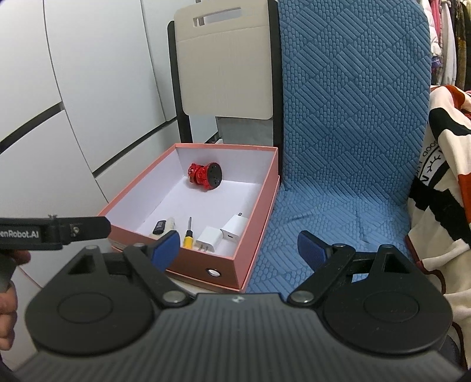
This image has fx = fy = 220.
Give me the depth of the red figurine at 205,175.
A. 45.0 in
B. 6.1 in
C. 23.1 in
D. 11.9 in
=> C
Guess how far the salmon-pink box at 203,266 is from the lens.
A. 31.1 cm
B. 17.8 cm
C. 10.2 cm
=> A
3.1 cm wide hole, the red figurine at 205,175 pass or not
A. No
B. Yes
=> A
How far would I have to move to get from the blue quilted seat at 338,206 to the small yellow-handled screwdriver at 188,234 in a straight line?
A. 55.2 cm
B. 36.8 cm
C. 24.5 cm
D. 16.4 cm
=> B
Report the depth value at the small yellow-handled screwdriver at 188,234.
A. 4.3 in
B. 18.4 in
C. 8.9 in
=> B
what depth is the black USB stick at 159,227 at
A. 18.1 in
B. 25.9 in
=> A
